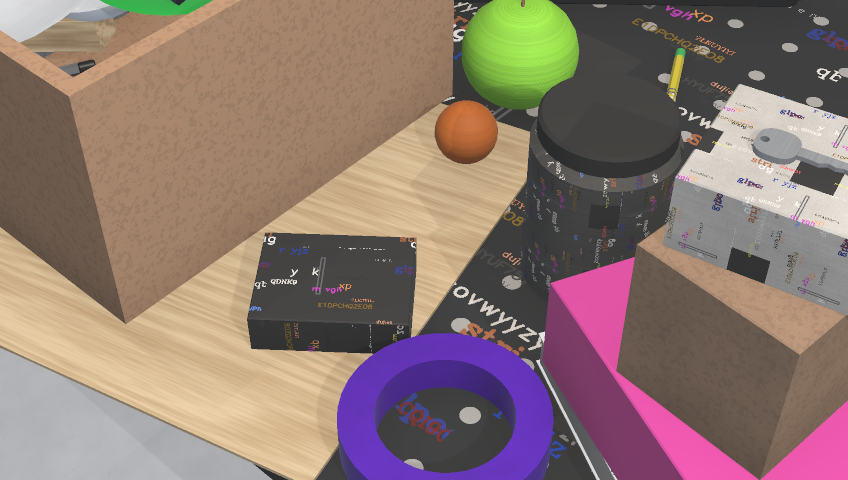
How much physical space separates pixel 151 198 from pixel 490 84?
0.27 meters

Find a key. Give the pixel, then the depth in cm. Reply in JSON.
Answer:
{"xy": [791, 150], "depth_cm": 51.8}

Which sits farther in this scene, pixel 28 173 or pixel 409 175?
pixel 409 175

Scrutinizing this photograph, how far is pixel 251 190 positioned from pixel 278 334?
0.347 feet

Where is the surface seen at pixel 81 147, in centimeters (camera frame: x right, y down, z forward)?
(-17.8, -4.8, 64.7)

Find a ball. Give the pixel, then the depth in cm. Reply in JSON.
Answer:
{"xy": [466, 132], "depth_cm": 81.6}

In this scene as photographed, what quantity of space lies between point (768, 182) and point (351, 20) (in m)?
0.34

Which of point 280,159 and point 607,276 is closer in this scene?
point 607,276

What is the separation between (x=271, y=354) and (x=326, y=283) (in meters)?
0.05

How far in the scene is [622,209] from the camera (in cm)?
68.1

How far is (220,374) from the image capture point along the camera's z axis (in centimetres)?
71.3

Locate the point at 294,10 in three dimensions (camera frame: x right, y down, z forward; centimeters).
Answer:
(-7.6, -13.4, 72.5)

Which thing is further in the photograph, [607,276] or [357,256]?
[357,256]

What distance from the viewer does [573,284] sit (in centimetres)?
64.5

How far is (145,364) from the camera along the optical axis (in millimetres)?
719

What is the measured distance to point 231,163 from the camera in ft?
2.45

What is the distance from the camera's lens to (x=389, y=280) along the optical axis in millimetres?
729

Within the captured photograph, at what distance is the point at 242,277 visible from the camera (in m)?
0.77

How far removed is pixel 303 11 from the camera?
731mm
